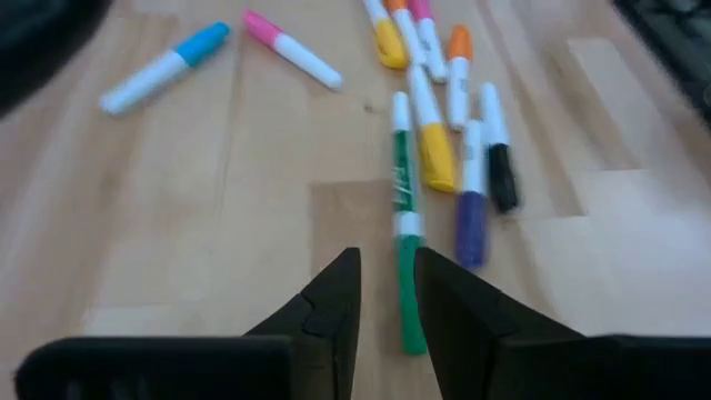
How far away from the fingertips is the blue cap? Answer in a sentence. From the end effector fingertips to the blue cap it is 18.4 centimeters.
The white barrel seen at (287, 46) — how much sideways and how much up or down to line up? Answer in a sentence. The gripper is lined up with the white barrel seen at (287, 46) once it moves 5.3 centimeters left and 7.1 centimeters up.
Along the line the hand is pointing, how far ahead of the fingertips does the white barrel seen at (287, 46) lie? Answer in a sentence. Along the gripper's pointing direction, the white barrel seen at (287, 46) lies ahead of the fingertips by 13.8 centimeters.
For alignment with the pink-capped marker seen at (262, 29), is a rightward move of the end effector required? Reply YES or NO. NO
Determine if the end effector, advanced 20 centimeters along its pointing direction, would still be short of the pink-capped marker seen at (262, 29). Reply YES or NO. NO
